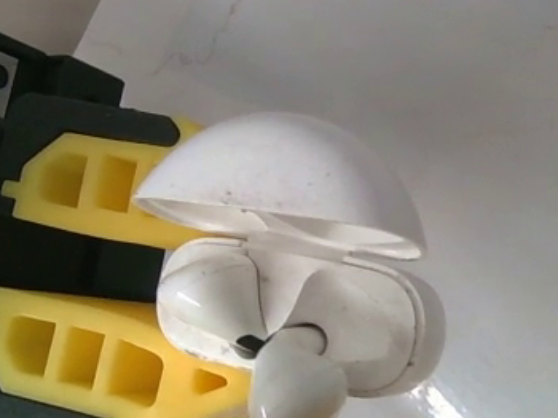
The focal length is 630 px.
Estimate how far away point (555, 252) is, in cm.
25.6
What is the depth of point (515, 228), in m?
0.27
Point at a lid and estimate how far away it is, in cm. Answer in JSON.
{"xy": [287, 171], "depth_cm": 8.5}
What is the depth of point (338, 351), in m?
0.09
